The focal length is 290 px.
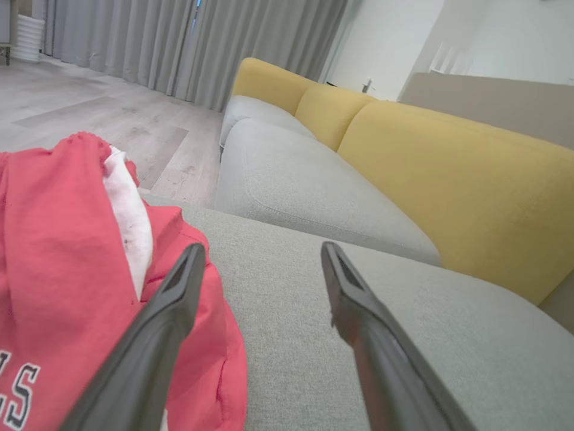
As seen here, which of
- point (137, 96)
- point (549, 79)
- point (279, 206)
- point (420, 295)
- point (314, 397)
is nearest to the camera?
point (314, 397)

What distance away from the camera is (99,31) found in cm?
286.3

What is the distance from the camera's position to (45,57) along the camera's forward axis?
268.8 centimetres

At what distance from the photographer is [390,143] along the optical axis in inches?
48.82

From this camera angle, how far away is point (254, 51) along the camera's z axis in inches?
127.67

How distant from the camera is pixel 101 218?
0.152m

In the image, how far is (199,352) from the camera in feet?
0.581

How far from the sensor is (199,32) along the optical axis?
3.059m

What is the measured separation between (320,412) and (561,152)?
0.843m

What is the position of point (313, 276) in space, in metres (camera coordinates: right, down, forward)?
(0.031, 0.073, 0.347)

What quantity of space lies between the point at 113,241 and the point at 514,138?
3.210ft

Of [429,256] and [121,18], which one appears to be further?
[121,18]

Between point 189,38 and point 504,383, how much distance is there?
12.017 ft

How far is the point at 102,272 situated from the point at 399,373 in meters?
0.137

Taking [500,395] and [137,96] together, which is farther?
[137,96]

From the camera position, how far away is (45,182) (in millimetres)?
163

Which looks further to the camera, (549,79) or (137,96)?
(137,96)

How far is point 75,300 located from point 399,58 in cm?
225.2

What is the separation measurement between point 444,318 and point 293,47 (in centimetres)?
353.7

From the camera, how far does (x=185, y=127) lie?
224.9cm

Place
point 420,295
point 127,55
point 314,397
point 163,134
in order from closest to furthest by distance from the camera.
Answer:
point 314,397
point 420,295
point 163,134
point 127,55

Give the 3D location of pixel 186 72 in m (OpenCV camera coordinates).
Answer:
(-1.108, -1.577, 3.186)

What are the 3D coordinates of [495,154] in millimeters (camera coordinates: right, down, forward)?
(542, -157, 803)
